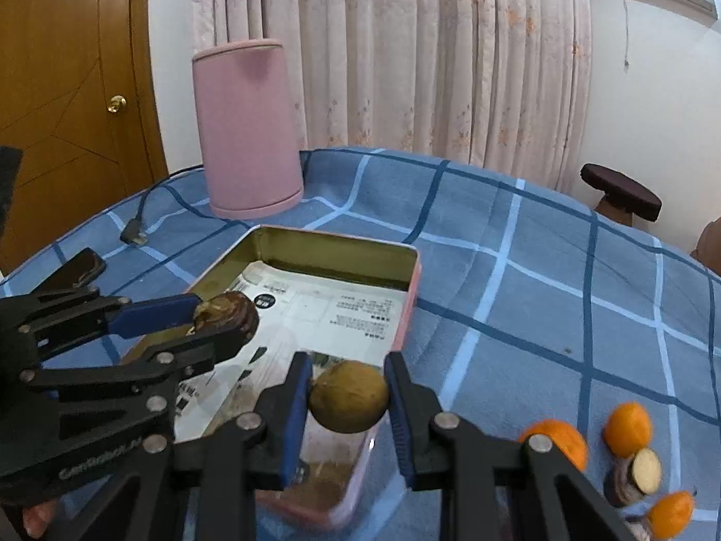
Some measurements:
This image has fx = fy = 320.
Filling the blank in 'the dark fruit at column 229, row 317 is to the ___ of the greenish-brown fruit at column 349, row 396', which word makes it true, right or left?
left
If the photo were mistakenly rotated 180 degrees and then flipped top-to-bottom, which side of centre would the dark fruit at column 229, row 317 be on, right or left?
right
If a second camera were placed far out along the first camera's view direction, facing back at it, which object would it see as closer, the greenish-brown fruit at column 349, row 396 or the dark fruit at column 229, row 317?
the dark fruit
